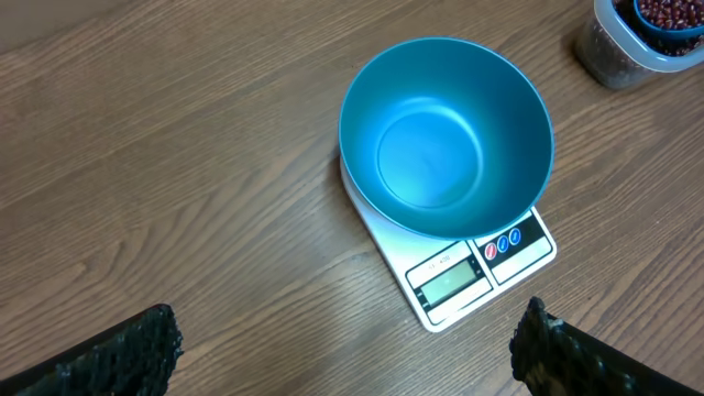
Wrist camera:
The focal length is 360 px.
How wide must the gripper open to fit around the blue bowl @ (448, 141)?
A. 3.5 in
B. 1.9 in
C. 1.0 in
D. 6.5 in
D.

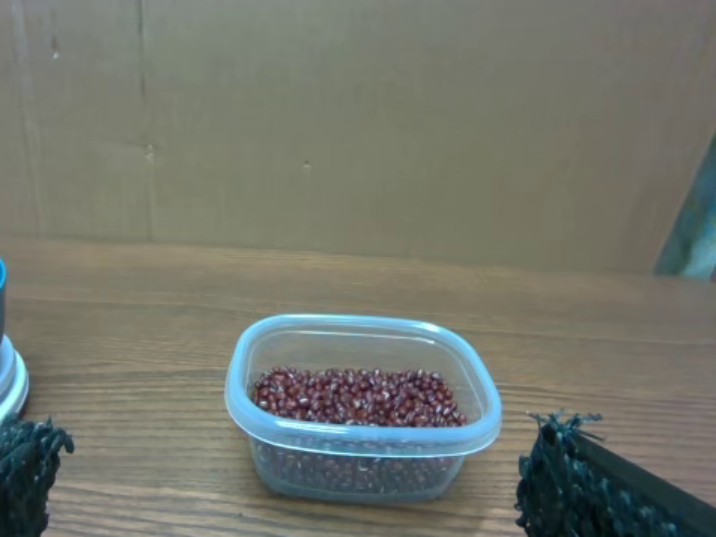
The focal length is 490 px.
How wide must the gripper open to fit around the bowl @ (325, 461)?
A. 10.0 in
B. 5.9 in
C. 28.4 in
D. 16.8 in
B.

